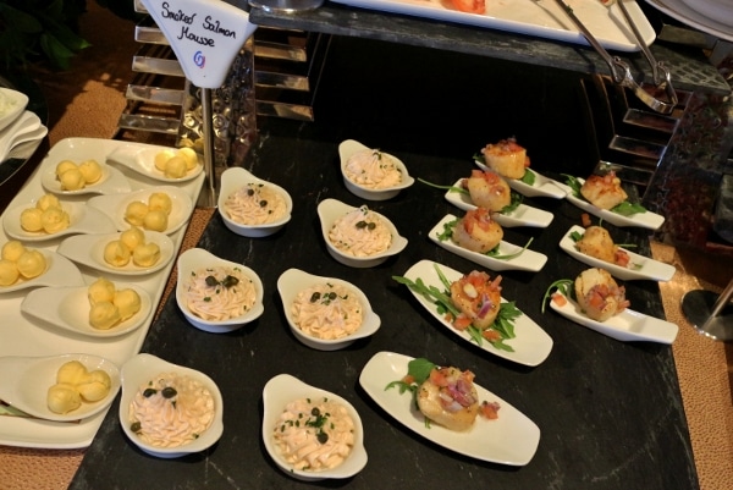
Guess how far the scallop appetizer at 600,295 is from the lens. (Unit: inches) 30.7
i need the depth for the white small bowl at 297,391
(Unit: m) 0.702
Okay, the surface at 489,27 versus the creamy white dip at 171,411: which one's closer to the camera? creamy white dip at 171,411
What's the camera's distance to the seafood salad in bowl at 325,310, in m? 0.738
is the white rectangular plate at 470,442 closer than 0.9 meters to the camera yes
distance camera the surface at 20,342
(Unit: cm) 76.0
